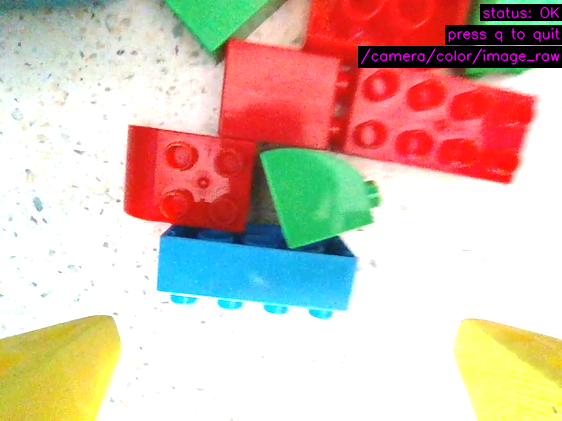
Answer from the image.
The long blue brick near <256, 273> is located 23 mm from the end effector's fingertips.
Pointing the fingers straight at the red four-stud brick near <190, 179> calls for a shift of 32 mm left and 30 mm up.
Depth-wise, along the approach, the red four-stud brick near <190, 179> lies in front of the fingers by 39 mm.
